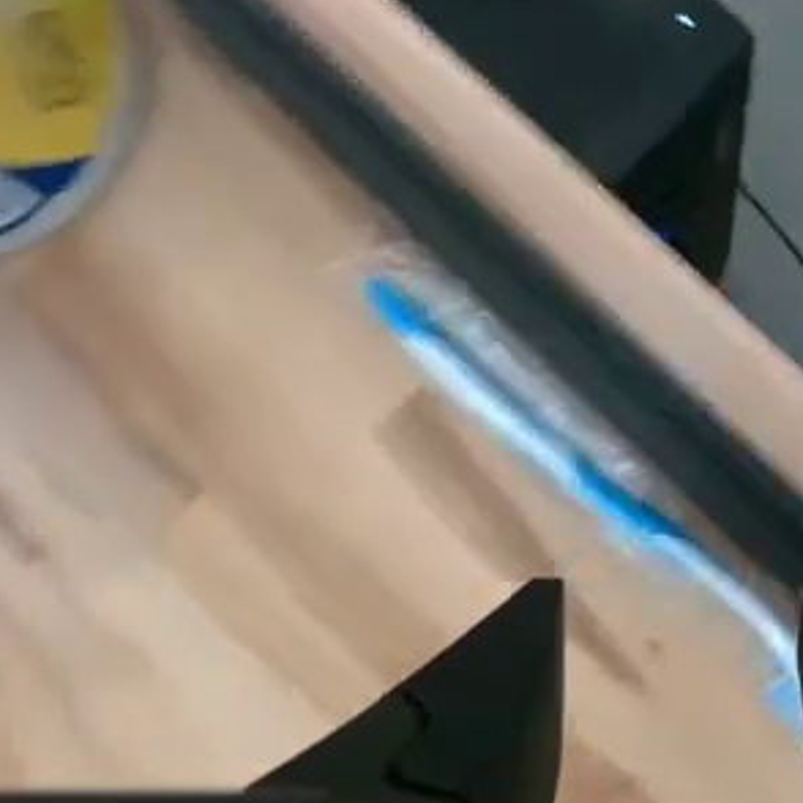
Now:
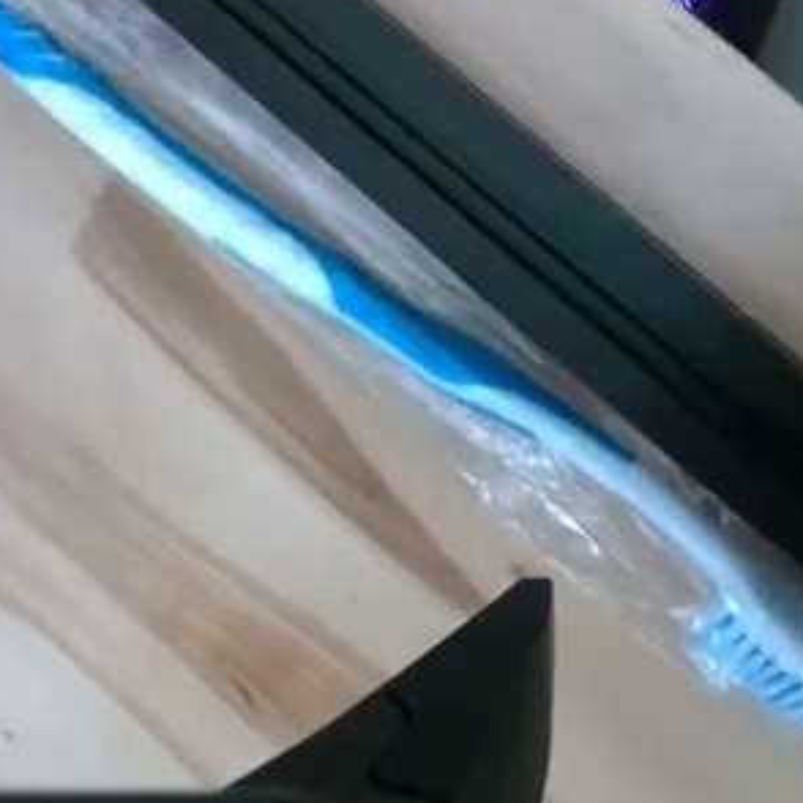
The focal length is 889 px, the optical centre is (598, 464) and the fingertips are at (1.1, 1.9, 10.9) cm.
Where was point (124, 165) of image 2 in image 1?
[452, 385]
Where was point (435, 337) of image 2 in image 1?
[625, 500]
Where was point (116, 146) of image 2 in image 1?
[447, 372]
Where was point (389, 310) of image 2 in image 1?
[604, 487]
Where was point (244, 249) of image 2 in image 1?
[515, 438]
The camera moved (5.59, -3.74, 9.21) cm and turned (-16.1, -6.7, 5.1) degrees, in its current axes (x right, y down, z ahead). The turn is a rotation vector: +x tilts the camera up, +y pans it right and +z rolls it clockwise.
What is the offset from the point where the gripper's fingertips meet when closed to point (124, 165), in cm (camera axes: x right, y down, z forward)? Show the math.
Match in image 1: (452, 385)
Lens distortion: small
Without the rotation = (452, 385) rotated by (16.1, 6.7, -5.1) degrees = (533, 132)
Parallax in x = 533 - 124 = 409 px
Pixels from centre = 533 - 598 = -65 px
Depth = (focal length · move right - pixels from centre · move ahead) / parallax = (889 · 5.59 - (-65) · 9.21) / 409 = (4969.51 - (-598.65)) / 409 = 5568.16 / 409 = 13.6 cm
Right of the camera = (x - centre x) · depth / focal length = (124 - 598) · 13.6 / 889 = -7.3 cm
Down from the camera = (y - centre y) · depth / focal length = (165 - 464) · 13.6 / 889 = -4.6 cm
From the fingertips = (right, down, depth) - fingertips = (-7.3, -4.6, 13.6) - (1.1, 1.9, 10.9) = (-8.4, -6.5, 2.7) cm
If I closed now, would that point be between the fingertips? no
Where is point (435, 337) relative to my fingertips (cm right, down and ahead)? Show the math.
Match in image 1: (625, 500)
Lens distortion: small
Without the rotation = (625, 500) rotated by (16.1, 6.7, -5.1) degrees = (725, 238)
Parallax in x = 725 - 435 = 290 px
Pixels from centre = 725 - 598 = 127 px
Depth = (focal length · move right - pixels from centre · move ahead) / parallax = (889 · 5.59 - 127 · 9.21) / 290 = (4969.51 - 1169.67) / 290 = 3799.84 / 290 = 13.1 cm
Right of the camera = (x - centre x) · depth / focal length = (435 - 598) · 13.1 / 889 = -2.4 cm
Down from the camera = (y - centre y) · depth / focal length = (337 - 464) · 13.1 / 889 = -1.9 cm
From the fingertips = (right, down, depth) - fingertips = (-2.4, -1.9, 13.1) - (1.1, 1.9, 10.9) = (-3.5, -3.8, 2.2) cm
If I closed now, would that point be between the fingertips? no
